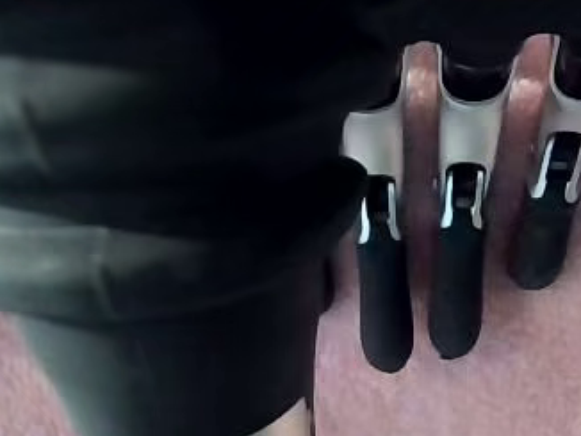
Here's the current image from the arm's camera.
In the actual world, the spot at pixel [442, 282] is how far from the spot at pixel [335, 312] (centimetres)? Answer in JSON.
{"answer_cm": 3.5}
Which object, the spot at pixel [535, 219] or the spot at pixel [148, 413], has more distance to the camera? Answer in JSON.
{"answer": "spot at pixel [535, 219]"}
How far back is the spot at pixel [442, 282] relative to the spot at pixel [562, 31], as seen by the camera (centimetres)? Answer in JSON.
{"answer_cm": 6.8}
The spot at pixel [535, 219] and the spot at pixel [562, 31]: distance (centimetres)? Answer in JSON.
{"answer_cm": 7.1}
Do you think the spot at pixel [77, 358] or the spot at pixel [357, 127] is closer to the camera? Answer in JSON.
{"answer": "spot at pixel [77, 358]"}
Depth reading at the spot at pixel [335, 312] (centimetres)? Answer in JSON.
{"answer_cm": 15.9}
